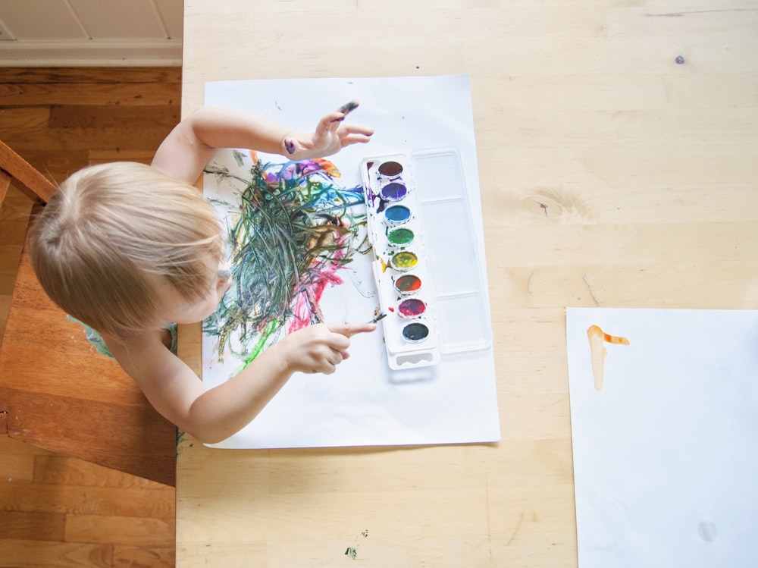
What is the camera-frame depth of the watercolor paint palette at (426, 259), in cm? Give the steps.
Opposite edges: (404, 153), (436, 365)
True size parallel to the image plane ≈ 26.3 cm
Size in the image = √((436 - 404)² + (365 - 153)²) = 214 px
Focal length ≈ 560 px
Depth = focal length · true size / size in the image = 560 · 26.3 / 214 = 68.8 cm
